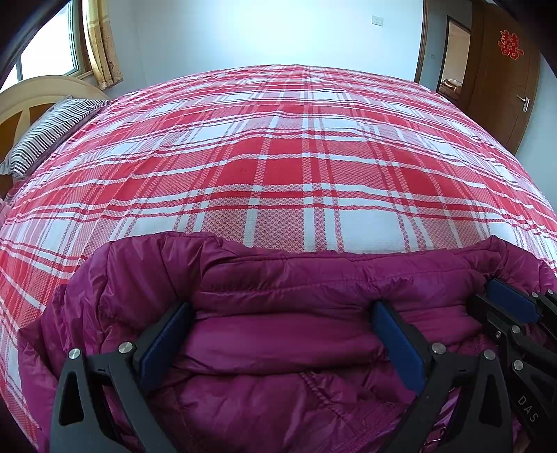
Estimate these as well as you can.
pixel (107, 159) range from camera	0.214 m
nearer item, pixel (181, 89) vs pixel (237, 92)	pixel (237, 92)
pixel (135, 160) depth from viewpoint	0.201 m
pixel (361, 265) camera depth	0.101 m
distance from pixel (181, 89) to pixel (237, 92)	0.261 m
